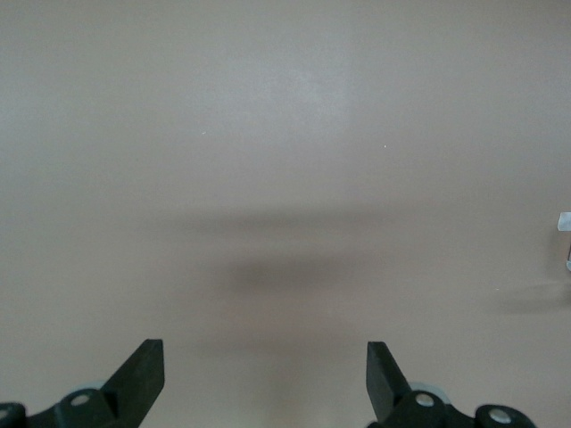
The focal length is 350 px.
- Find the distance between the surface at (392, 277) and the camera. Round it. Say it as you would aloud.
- fifty-seven centimetres
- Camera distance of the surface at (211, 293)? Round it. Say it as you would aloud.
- fifty-seven centimetres
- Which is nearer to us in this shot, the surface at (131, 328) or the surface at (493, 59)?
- the surface at (493, 59)
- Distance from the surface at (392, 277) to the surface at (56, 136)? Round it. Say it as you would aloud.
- fifty-seven centimetres
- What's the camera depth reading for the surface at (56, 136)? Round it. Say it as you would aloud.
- fifty-two centimetres
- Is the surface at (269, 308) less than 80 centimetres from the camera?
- yes
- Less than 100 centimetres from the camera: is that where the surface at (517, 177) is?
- yes
